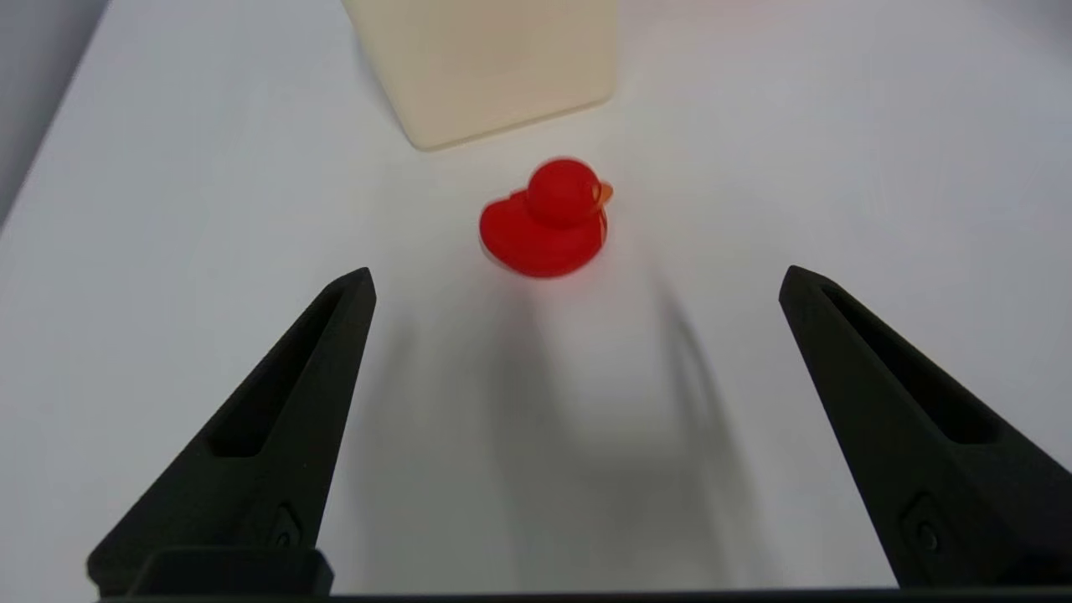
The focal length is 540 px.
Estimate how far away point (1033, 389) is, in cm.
17.2
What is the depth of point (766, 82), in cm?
26.8
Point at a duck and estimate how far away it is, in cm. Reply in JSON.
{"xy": [549, 219], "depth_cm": 21.0}
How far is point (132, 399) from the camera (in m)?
0.230
